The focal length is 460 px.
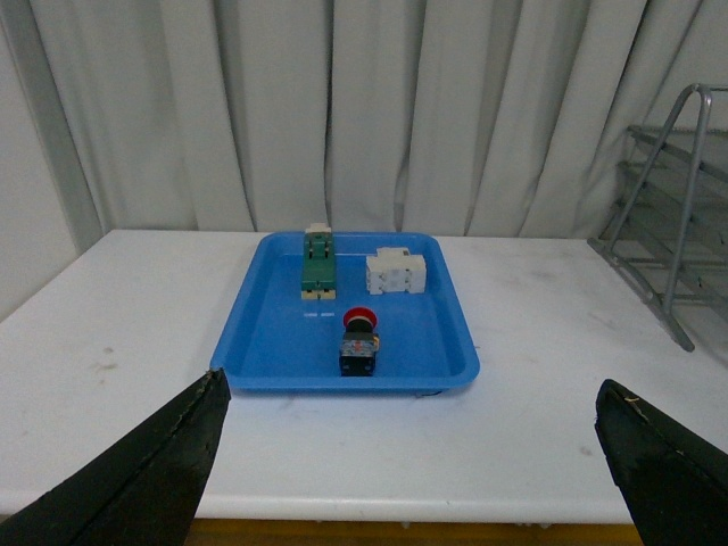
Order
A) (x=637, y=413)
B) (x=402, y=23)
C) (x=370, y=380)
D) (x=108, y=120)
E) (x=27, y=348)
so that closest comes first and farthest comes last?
(x=637, y=413) → (x=370, y=380) → (x=27, y=348) → (x=402, y=23) → (x=108, y=120)

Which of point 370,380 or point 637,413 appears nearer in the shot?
point 637,413

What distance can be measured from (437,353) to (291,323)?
0.18m

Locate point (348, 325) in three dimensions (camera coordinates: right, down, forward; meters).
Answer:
(-0.016, 0.050, 0.493)

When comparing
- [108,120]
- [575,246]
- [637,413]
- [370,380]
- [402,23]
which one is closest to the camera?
[637,413]

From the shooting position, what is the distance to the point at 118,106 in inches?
25.24

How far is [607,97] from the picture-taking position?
61.6 cm

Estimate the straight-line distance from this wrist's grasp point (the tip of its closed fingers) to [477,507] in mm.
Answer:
304

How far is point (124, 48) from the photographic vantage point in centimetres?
59.9

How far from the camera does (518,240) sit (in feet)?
2.48

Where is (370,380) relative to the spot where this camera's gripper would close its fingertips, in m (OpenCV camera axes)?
(-0.003, 0.073, 0.326)

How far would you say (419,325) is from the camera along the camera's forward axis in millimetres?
545

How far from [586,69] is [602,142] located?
11.2 cm

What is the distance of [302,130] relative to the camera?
654 mm

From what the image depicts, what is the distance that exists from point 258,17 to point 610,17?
44.4 cm

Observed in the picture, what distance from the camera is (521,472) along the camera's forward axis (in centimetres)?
37.6

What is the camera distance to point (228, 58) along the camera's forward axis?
610 mm

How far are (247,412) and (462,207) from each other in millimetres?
457

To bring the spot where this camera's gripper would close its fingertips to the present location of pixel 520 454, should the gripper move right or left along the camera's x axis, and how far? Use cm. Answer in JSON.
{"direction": "right", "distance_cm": 12.7}

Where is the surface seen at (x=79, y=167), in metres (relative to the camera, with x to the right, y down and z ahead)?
(-0.435, -0.171, 0.687)

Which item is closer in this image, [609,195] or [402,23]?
[402,23]

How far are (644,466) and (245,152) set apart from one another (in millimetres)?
686

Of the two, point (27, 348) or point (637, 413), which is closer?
point (637, 413)

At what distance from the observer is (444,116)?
638mm

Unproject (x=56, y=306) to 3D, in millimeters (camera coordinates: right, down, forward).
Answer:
(-393, 34, 575)

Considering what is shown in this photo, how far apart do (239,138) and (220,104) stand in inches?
2.19

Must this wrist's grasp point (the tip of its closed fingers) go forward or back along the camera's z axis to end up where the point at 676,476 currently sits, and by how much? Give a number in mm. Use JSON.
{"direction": "back", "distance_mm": 25}
